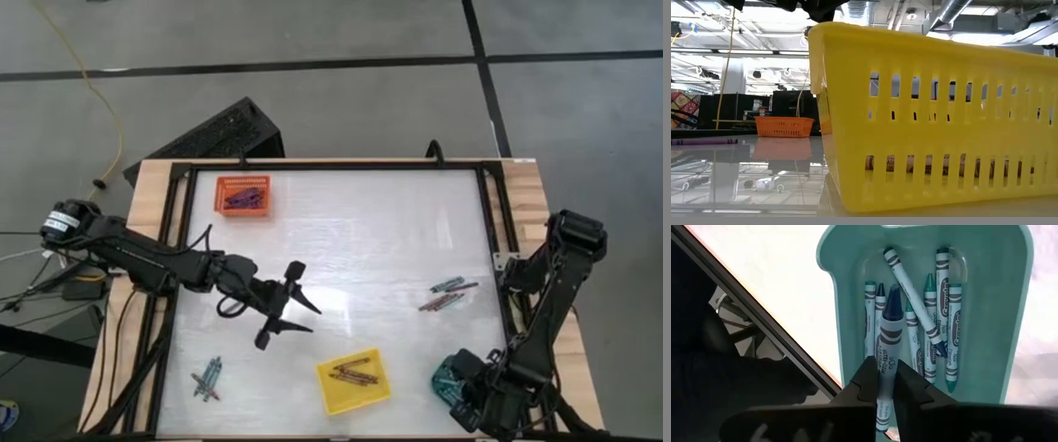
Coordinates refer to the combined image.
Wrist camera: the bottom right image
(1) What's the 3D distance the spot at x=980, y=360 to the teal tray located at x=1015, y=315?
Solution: roughly 5.2 cm
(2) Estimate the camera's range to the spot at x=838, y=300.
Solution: roughly 13.4 cm
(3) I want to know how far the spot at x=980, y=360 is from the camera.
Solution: roughly 13.7 cm
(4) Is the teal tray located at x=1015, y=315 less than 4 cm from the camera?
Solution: nope
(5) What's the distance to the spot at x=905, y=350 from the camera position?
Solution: roughly 16.6 cm
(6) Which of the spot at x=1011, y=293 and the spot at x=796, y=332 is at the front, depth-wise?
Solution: the spot at x=1011, y=293
